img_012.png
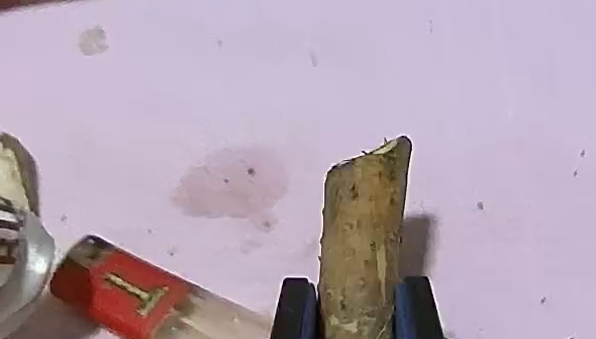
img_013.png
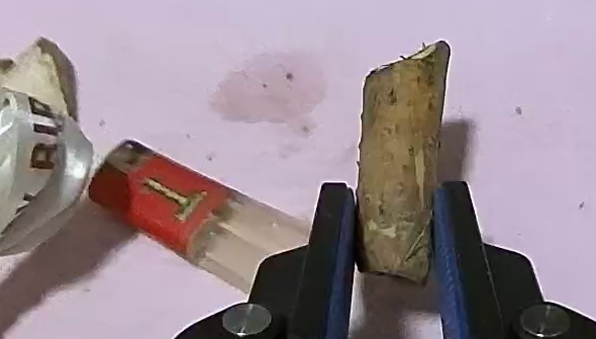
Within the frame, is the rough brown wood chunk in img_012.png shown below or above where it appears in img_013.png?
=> below
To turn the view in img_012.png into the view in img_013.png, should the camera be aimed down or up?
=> down
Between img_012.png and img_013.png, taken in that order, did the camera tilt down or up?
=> down
